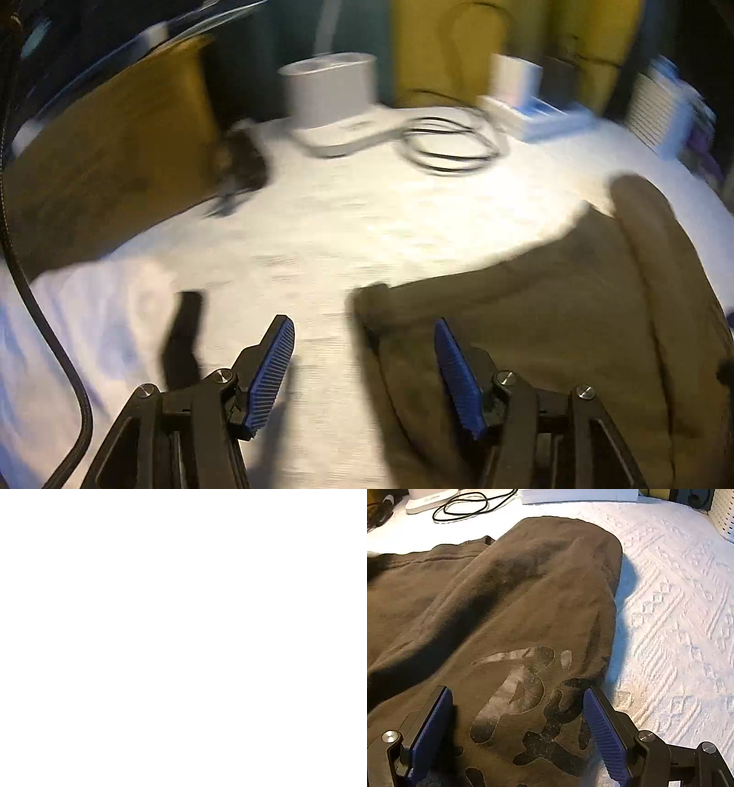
depth of the spot at pixel 627,609 = 181 mm
depth reading for the garment at pixel 452,605 = 148 mm
closer: the spot at pixel 676,728 or the spot at pixel 658,553 = the spot at pixel 676,728
the spot at pixel 455,739 distance to camera = 100 mm
less depth (the spot at pixel 419,774 vs the spot at pixel 503,609) = the spot at pixel 419,774
spatial distance the spot at pixel 419,774 to the garment at pixel 452,605 = 115 mm
the spot at pixel 589,575 depth value = 172 mm
